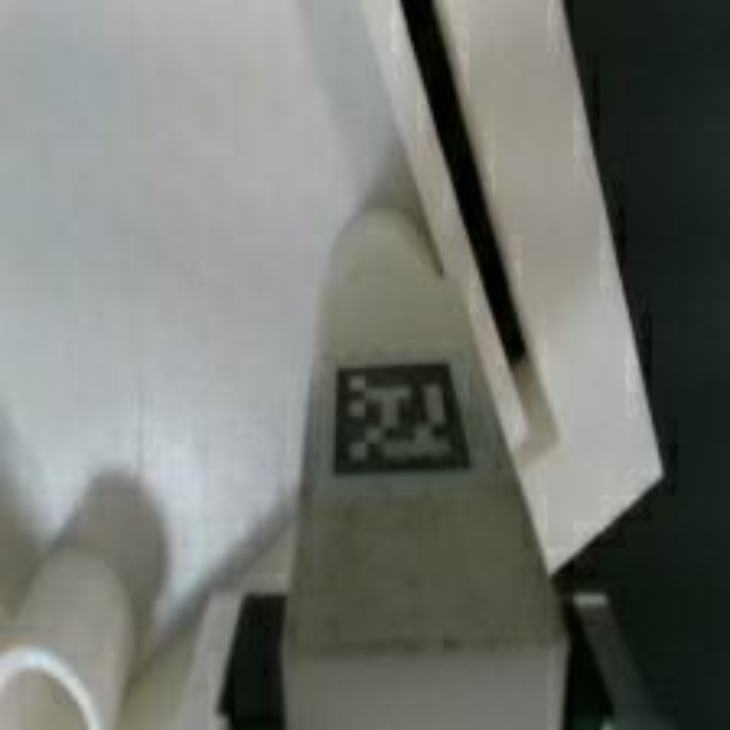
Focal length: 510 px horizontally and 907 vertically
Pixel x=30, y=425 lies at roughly 14.9 cm from the camera.
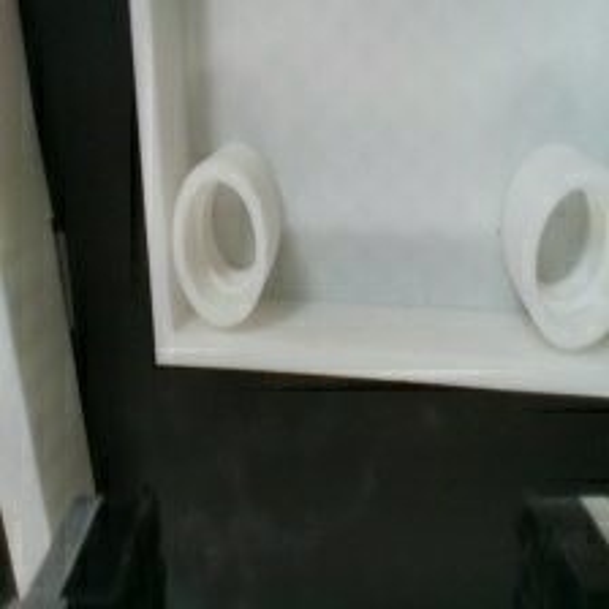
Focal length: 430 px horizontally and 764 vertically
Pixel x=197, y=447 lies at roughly 19.4 cm from the camera.
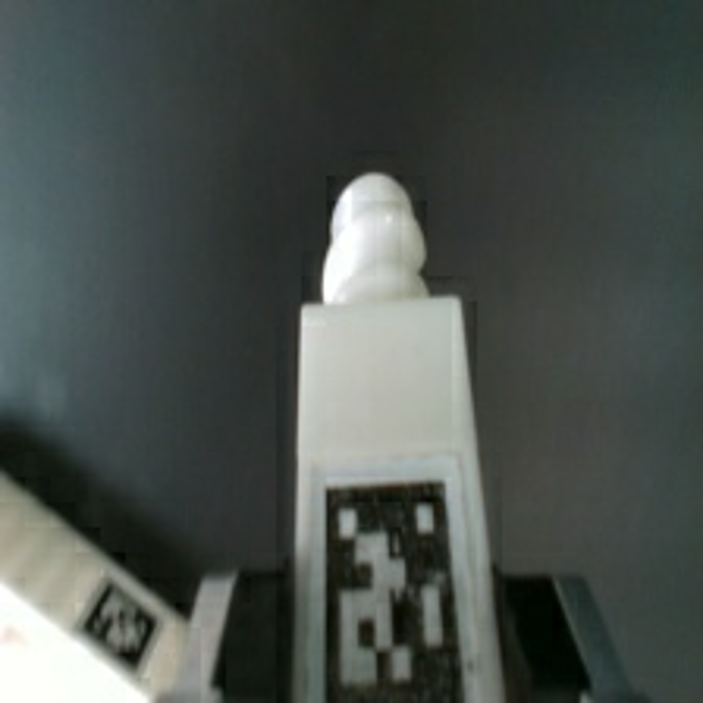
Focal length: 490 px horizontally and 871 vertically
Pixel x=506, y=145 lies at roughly 18.1 cm from the camera.
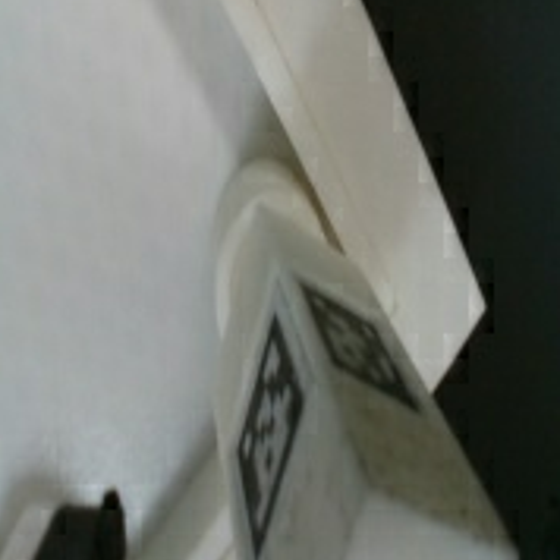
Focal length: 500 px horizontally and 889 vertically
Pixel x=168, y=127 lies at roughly 15.1 cm from the camera.
